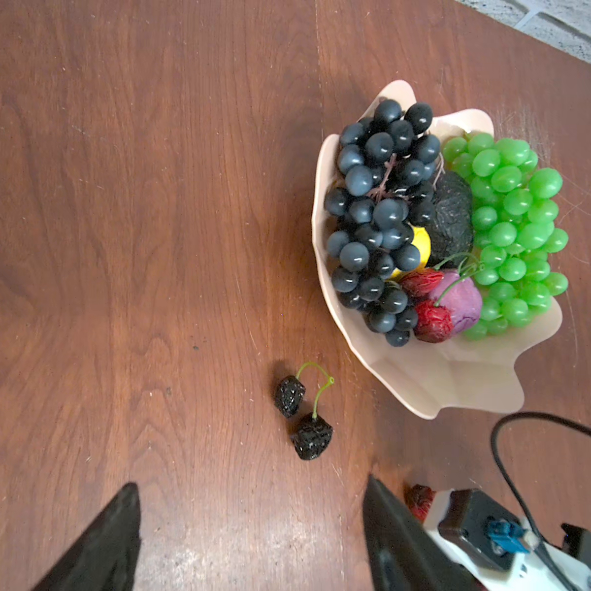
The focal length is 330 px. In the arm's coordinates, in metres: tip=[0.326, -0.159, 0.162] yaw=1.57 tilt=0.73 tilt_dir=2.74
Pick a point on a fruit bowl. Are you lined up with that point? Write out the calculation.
Fruit bowl: pixel (454, 378)
Where the gripper would land if lowered vertically: (179, 426)
Gap right in the picture: about 0.215 m
Gap up in the picture: about 0.030 m
Picture right, in the arm's axes = (cos(yaw), sin(yaw)) = (cos(1.57), sin(1.57)) = (0.001, 1.000)
Picture up, in the arm's axes = (-sin(yaw), cos(yaw)) = (-1.000, 0.001)
Move = gap right * picture right + gap up * picture up = 0.215 * (0.001, 1.000) + 0.030 * (-1.000, 0.001) = (-0.030, 0.215) m
New position = tip + move = (0.326, -0.159) + (-0.030, 0.215) = (0.296, 0.056) m
Length of the move = sqrt((-0.030)^2 + 0.215^2) = 0.217 m
Lined up (within 0.02 m)? 0.217 >= 0.02, so no
